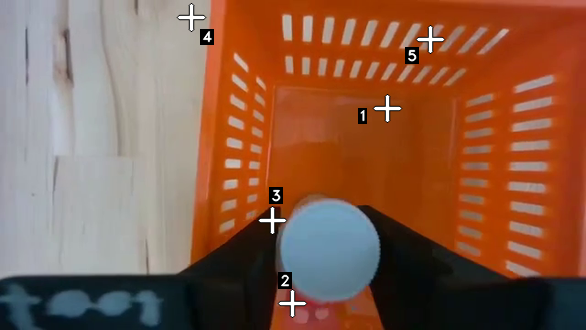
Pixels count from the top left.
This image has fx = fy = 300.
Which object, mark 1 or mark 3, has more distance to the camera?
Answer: Mark 1
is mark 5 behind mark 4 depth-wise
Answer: Nope
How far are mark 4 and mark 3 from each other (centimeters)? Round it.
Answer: About 11 cm
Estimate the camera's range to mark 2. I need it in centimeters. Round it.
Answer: About 14 cm
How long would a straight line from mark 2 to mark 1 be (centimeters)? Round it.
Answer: About 10 cm
